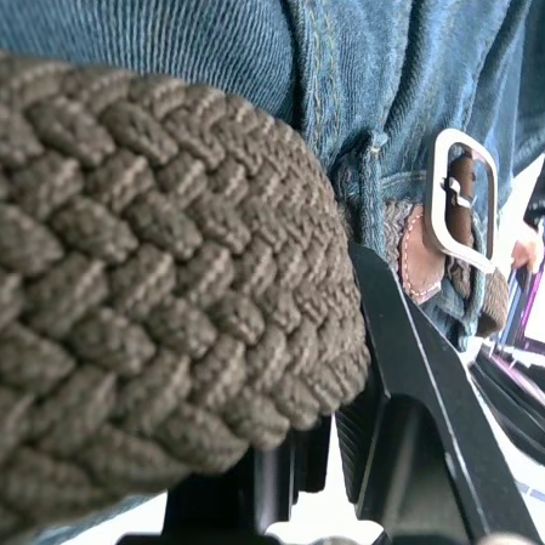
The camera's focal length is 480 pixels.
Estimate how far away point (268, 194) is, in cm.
5.9
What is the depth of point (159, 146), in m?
0.053
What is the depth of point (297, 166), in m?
0.064
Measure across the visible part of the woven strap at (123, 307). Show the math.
Actual size ≈ 4.5 cm
Endpoints: (123, 72), (123, 495)
Apparent size = 495 - 72 = 423 px
